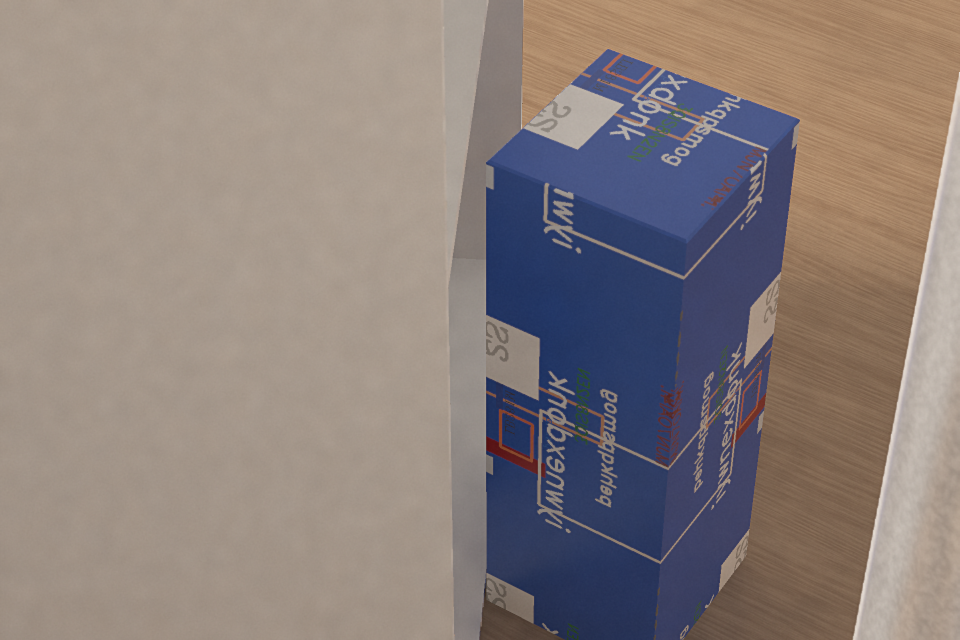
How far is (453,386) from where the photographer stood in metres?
0.87

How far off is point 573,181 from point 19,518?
193 mm

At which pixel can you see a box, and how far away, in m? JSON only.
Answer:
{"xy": [629, 347], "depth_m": 0.662}

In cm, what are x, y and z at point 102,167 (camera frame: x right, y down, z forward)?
(-9.2, -3.7, 50.9)

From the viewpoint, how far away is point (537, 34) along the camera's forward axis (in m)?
1.07

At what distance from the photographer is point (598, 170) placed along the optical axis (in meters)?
0.65

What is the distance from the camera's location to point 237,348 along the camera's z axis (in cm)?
54.6

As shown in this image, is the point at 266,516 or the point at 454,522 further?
the point at 454,522

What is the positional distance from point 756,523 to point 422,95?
0.38m

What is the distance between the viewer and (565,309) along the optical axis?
2.194 ft

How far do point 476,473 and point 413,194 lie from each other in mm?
338

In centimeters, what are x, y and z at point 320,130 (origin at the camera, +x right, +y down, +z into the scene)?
(-3.8, -4.5, 49.6)

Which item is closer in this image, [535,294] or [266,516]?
[266,516]

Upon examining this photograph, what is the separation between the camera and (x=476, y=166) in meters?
0.89

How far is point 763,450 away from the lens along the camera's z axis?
0.85 meters

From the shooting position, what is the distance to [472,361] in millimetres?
880

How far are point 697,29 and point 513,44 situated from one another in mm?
243

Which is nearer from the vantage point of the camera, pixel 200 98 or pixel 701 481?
pixel 200 98
